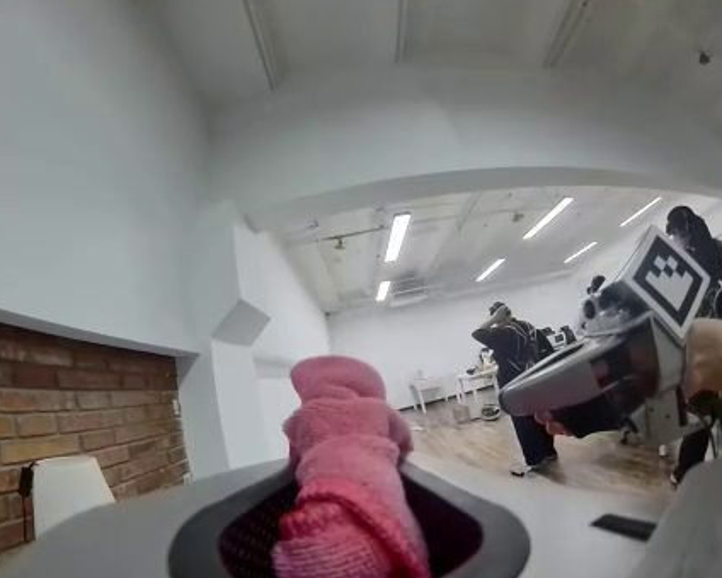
> Which is closer to the camera if you compare point <429, 101> and point <530, 195>? Reply in plain English.
That's point <429, 101>.
> For my depth test, please say which of point <264, 394> and point <150, 231> is the farther object. Reply in plain English.
Point <264, 394> is the more distant one.
> Is point <288, 231> nearer than 20 feet to the camera or not? Answer yes or no.
Yes
> Which one's nearer, point <535, 222> or point <360, 408>? Reply in plain English.
point <360, 408>
> How much is the distance from point <360, 408> to point <535, 222>? I need it in feet. Reply in plain English.
Close to 16.1 feet.
> Calculate the distance from point <429, 101> to point <150, 231>. I need it in feet. Reply in plain English.
My estimate is 5.6 feet.
